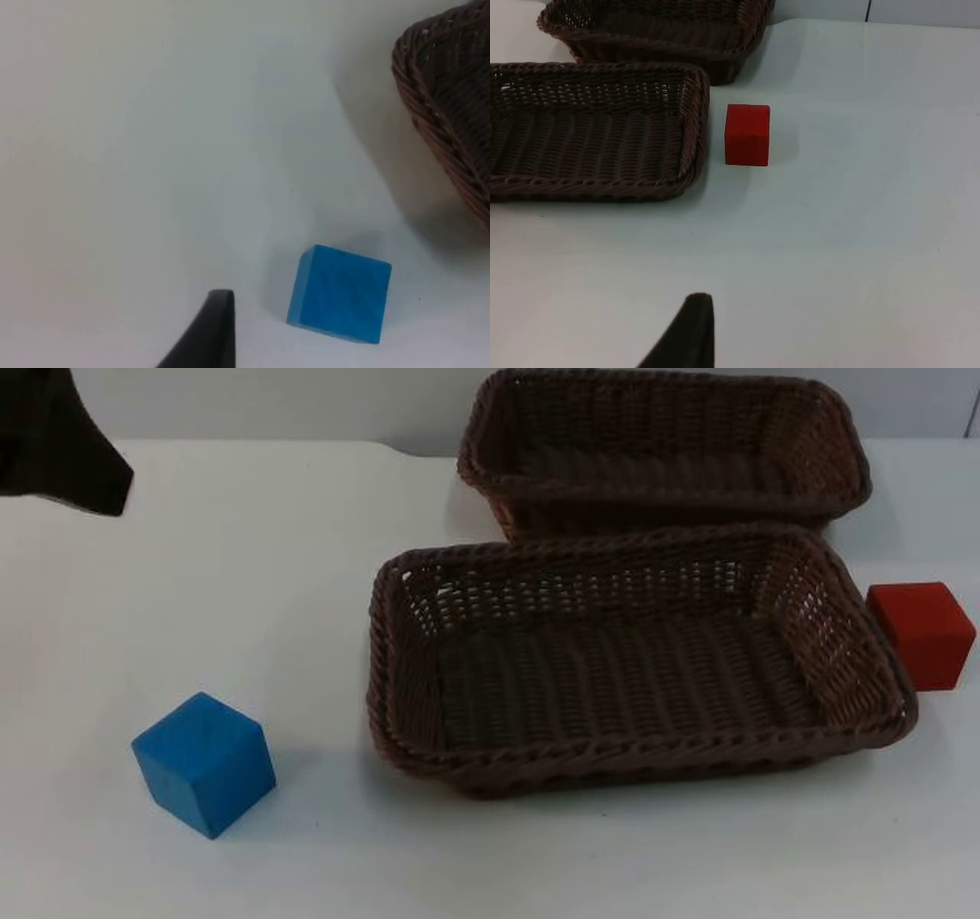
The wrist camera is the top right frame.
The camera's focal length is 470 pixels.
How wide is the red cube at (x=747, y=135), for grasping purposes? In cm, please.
5

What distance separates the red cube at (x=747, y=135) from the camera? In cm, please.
49

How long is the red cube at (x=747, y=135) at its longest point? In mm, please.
66

